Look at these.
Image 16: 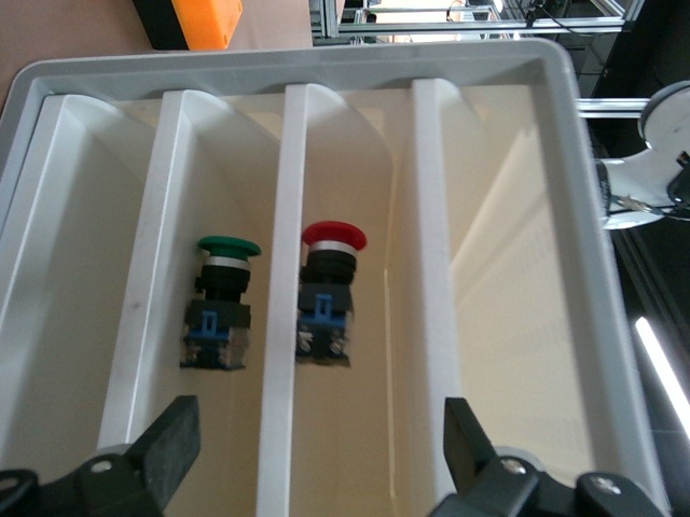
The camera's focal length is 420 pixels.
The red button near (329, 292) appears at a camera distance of 227 millimeters.
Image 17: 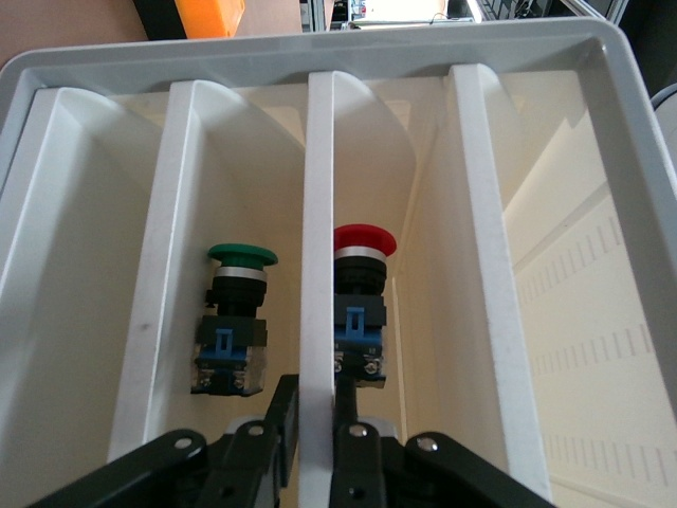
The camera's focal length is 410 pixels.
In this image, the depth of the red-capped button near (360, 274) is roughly 207 millimeters.
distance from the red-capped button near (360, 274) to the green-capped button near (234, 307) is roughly 69 millimeters
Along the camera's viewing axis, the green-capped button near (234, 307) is 217 millimeters out.
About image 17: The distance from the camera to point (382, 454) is 115 millimeters.
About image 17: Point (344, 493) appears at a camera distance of 88 millimeters.
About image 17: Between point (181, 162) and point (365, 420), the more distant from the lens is point (181, 162).
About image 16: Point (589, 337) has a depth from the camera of 167 millimeters.
